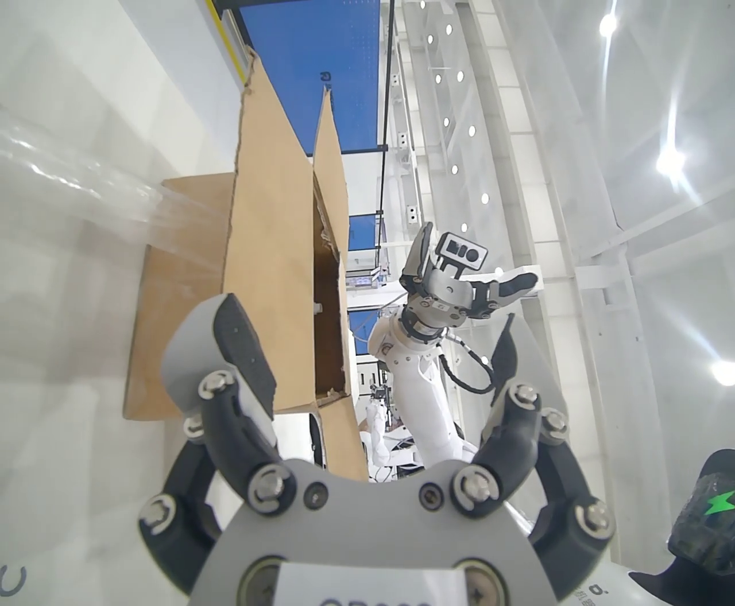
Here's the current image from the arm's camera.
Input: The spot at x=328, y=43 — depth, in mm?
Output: about 1894 mm
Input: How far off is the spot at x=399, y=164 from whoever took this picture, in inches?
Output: about 270.7 in
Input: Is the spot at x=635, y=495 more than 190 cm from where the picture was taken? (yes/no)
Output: yes
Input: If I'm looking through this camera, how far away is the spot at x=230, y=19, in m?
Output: about 1.685 m
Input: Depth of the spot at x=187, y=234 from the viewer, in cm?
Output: about 25.4 cm
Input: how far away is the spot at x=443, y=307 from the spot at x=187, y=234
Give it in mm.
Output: about 277 mm
